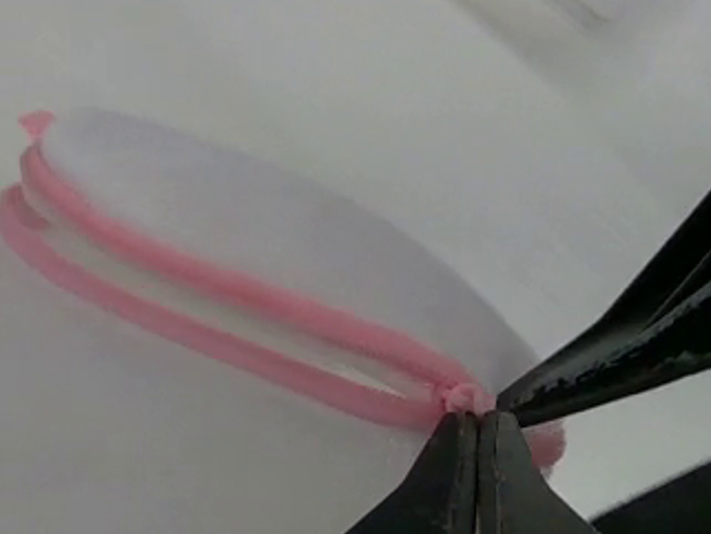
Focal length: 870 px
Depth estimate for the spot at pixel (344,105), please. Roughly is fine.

45 centimeters

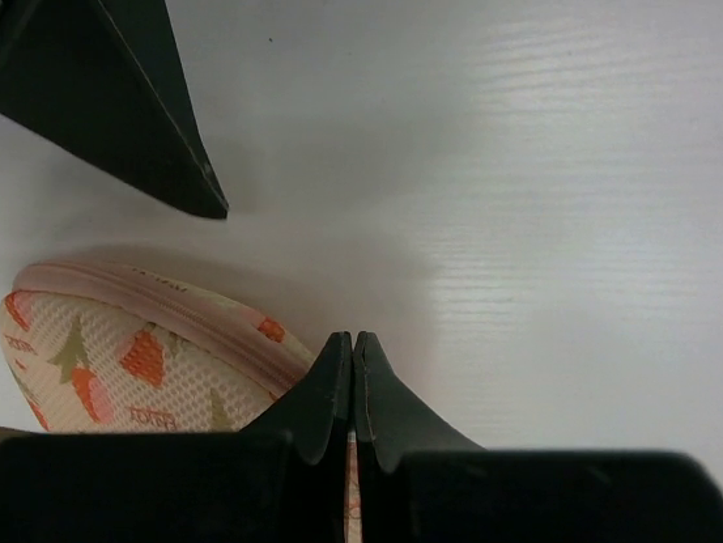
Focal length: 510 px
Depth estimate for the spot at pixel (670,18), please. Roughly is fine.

15 centimeters

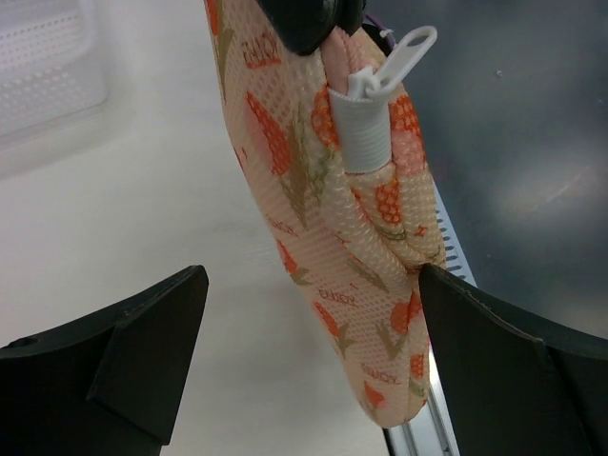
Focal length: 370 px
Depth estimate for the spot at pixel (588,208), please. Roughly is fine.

41 centimeters

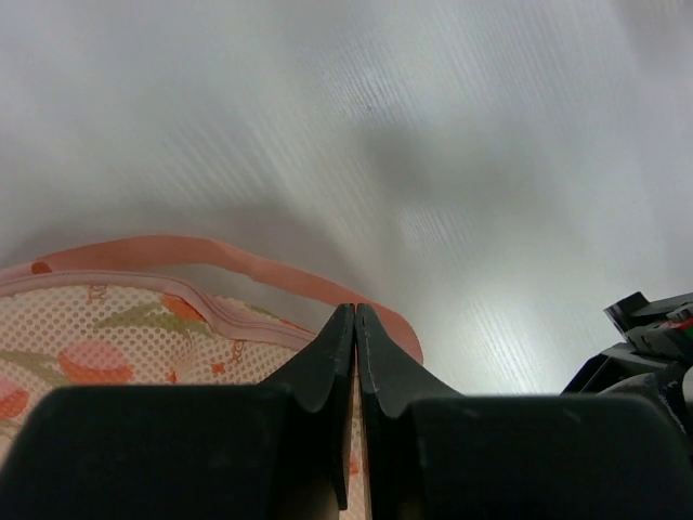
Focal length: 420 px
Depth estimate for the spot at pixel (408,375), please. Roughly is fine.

8 centimeters

